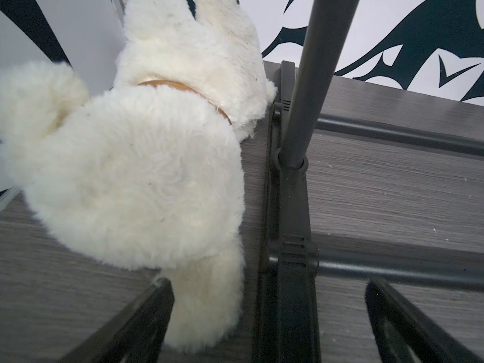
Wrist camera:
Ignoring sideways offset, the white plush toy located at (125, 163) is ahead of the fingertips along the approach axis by 21 mm.
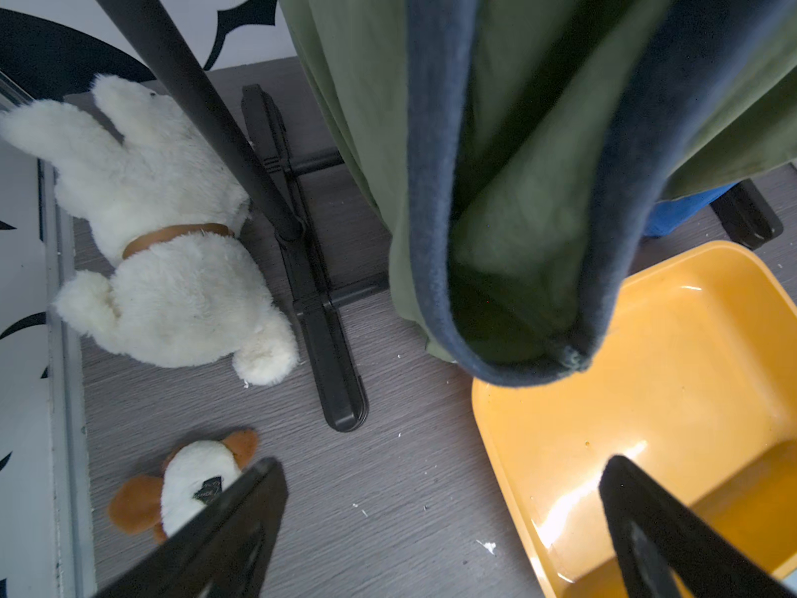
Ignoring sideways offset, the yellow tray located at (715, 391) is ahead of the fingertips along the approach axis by 225 mm.
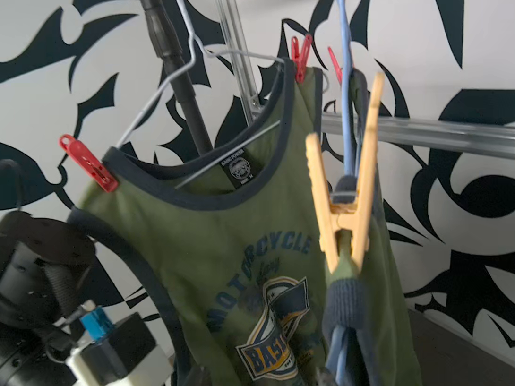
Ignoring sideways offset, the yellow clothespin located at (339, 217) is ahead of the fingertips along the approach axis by 51 mm.
